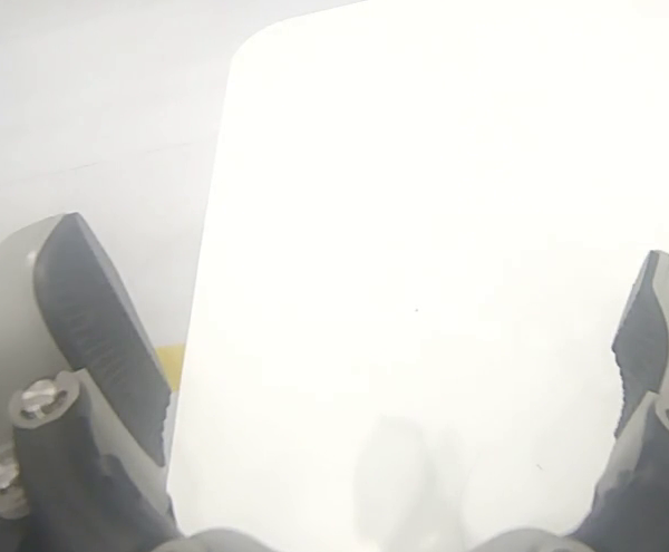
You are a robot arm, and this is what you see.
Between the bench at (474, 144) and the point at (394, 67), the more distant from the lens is the point at (394, 67).
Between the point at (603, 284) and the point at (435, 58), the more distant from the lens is the point at (435, 58).
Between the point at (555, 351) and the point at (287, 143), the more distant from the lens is the point at (287, 143).
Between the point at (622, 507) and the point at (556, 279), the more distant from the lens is the point at (556, 279).
